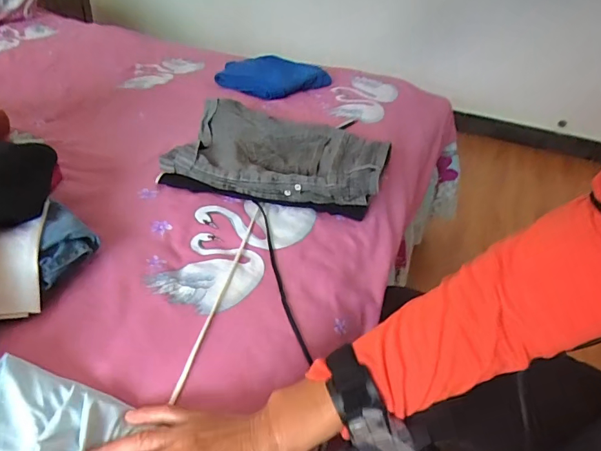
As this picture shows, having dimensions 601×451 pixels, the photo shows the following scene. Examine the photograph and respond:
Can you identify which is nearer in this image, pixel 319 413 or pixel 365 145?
pixel 319 413

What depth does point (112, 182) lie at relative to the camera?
28.87 inches

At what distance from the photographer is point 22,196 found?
1.872ft

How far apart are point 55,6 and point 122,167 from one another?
162.7cm

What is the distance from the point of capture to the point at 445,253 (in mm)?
1764

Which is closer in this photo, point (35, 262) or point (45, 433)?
point (45, 433)

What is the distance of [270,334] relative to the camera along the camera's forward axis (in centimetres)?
51.4

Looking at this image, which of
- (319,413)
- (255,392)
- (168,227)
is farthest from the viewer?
(168,227)

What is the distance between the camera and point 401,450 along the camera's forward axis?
1.125 feet

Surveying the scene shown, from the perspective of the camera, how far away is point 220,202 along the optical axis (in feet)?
2.329

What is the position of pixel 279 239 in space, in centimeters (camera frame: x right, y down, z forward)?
(-3.1, 2.0, 65.0)

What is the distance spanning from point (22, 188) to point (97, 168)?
0.221 m

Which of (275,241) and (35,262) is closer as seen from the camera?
(35,262)

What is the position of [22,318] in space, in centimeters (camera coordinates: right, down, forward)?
(-30.4, 10.2, 47.0)

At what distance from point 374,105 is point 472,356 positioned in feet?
2.869

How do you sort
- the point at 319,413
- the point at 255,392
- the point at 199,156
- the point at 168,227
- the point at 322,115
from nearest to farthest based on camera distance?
the point at 319,413 < the point at 255,392 < the point at 168,227 < the point at 199,156 < the point at 322,115

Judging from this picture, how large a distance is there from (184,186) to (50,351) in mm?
365

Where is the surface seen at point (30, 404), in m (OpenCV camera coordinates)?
(-0.235, 0.156, 0.375)

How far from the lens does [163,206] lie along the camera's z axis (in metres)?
0.688

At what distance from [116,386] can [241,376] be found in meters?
0.124

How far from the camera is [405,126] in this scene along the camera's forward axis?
112.9 centimetres

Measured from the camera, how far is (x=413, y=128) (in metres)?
1.149

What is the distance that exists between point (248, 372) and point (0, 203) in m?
0.384
